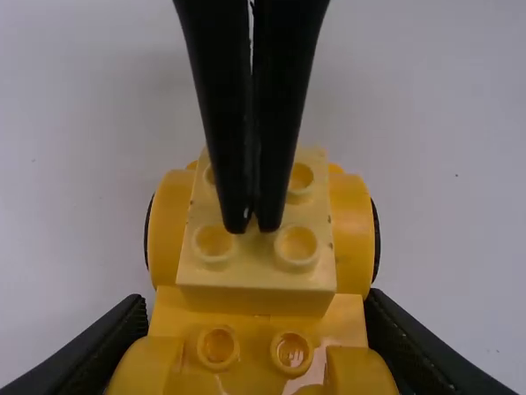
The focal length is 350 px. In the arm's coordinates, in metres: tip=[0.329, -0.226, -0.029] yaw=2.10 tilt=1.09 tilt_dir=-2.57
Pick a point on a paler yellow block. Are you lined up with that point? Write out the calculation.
Paler yellow block: at (257, 267)
Where the gripper would land if lowered straight down: (252, 311)
Offset right in the picture ≈ 0.003 m
Offset up in the picture ≈ -0.001 m
Picture right, in the arm's axes = (cos(yaw), sin(yaw)) = (cos(2.10), sin(2.10)) = (-0.505, 0.863)
Picture up, in the arm's axes = (-sin(yaw), cos(yaw)) = (-0.863, -0.505)
Move = offset right * picture right + offset up * picture up = 0.003 * (-0.505, 0.863) + (-0.001) * (-0.863, -0.505) = (-0.001, 0.003) m
New position = tip + move = (0.329, -0.226) + (-0.001, 0.003) = (0.328, -0.223) m
Distance to move = sqrt((-0.001)^2 + 0.003^2) = 0.003 m
Lined up (within 0.02 m)? 0.003 < 0.02, so yes
